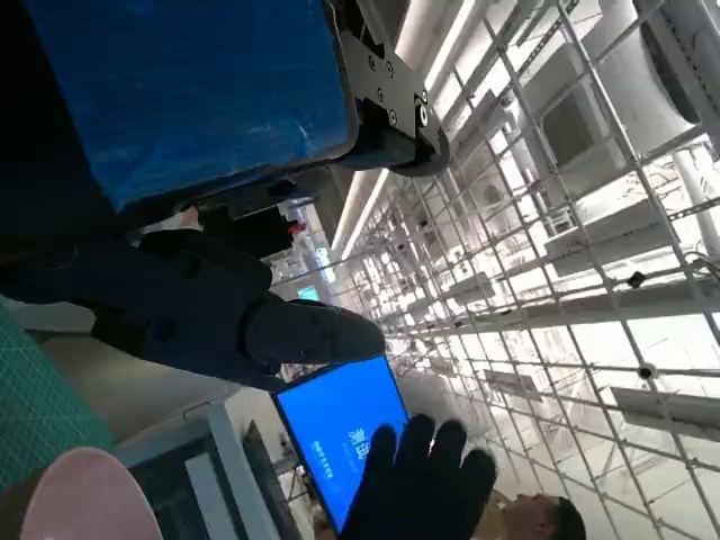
I want to know how far the spot at pixel column 189, row 516 is from the camera. Measure in centimeters. Number only.
97.8
What distance separates the spot at pixel column 132, row 513 from the camera (centimeters)? Number only.
34.6
The spot at pixel column 341, row 488 — depth (centimeters)? Number only.
121.8
